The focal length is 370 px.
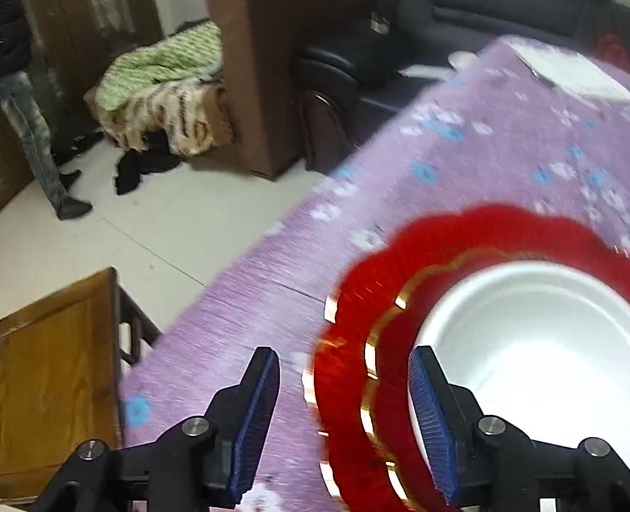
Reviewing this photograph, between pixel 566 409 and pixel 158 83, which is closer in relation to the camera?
pixel 566 409

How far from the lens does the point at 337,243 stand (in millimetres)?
242

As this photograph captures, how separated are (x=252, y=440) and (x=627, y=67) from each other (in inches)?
46.56

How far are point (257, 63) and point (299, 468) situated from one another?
1283 mm

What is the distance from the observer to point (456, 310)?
0.15 metres

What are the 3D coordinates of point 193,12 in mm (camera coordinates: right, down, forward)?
(-994, -1914, 2324)

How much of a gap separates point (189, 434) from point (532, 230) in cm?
19.7

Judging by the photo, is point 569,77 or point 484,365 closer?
point 484,365

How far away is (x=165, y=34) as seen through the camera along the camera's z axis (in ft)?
8.60

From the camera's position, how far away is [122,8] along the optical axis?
2.16 m

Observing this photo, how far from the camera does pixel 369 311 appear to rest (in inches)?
6.58

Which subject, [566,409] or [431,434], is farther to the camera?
[566,409]

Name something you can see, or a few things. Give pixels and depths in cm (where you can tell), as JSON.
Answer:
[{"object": "brown armchair", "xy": [265, 55], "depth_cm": 115.9}, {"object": "white bowl", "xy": [546, 364], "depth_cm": 15.3}, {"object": "person", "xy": [9, 67]}, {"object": "stacked red plates", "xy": [354, 442], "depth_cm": 12.9}, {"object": "wooden chair", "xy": [44, 381], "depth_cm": 49.8}]

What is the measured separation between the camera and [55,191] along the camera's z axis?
1633 mm

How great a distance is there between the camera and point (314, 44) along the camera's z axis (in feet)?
4.02

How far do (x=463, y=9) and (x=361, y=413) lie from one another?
162.8 centimetres

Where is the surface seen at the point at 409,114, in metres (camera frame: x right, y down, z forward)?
(0.097, -0.149, 0.356)

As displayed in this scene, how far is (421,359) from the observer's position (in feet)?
0.35
